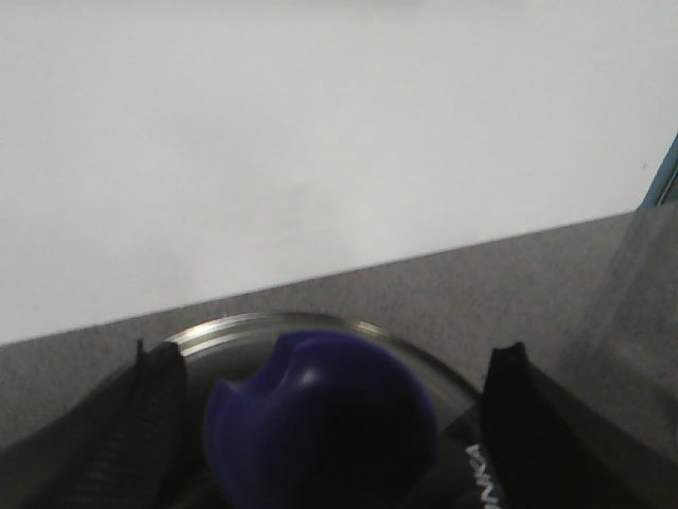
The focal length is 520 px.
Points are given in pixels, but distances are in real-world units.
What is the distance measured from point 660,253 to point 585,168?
0.13m

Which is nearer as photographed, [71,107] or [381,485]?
[381,485]

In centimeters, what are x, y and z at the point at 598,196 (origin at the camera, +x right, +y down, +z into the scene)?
(30.7, -4.4, 62.5)

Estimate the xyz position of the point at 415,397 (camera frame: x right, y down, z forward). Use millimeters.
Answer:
(21, 46, 146)

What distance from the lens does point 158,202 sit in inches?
14.78

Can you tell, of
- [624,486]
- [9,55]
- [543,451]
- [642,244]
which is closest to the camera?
[624,486]

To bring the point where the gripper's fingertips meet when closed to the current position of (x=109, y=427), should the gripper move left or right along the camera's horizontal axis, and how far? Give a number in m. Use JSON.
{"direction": "left", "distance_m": 0.034}

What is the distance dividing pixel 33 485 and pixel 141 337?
1.170ft

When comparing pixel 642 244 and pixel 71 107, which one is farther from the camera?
pixel 642 244

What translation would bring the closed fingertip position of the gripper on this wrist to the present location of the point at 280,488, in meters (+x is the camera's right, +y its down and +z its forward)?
(-0.014, 0.029, 0.011)

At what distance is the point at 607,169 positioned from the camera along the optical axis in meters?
0.60

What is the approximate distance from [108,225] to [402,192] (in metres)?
0.25

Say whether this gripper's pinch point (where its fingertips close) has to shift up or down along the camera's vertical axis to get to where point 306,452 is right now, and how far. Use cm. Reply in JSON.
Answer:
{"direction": "down", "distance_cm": 2.4}

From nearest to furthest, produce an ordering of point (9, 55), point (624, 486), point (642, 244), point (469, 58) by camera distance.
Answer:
point (624, 486) → point (9, 55) → point (469, 58) → point (642, 244)

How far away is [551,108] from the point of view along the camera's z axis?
0.50m

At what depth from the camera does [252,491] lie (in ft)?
0.40

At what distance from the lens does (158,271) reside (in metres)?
0.41

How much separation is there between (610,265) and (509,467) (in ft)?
1.75

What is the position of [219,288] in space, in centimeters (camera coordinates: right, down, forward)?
(-10.2, 4.7, 44.5)

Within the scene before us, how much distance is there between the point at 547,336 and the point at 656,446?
11.4 centimetres

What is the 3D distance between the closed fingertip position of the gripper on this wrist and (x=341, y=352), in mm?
38

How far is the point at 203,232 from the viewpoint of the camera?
40.8cm

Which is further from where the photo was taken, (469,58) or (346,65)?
(469,58)

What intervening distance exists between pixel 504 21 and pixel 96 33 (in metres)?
0.30

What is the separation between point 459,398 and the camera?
0.666 ft

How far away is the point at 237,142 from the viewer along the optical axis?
1.241ft

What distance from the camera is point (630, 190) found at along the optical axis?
0.65 meters
